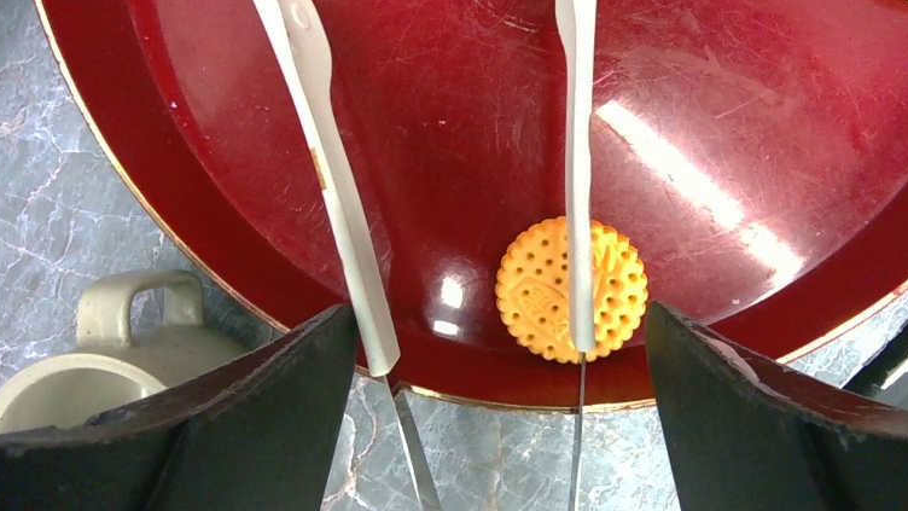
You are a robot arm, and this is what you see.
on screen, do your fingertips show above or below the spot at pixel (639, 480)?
above
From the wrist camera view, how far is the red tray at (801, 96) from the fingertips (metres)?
around 0.118m
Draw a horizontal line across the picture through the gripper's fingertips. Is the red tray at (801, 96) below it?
no
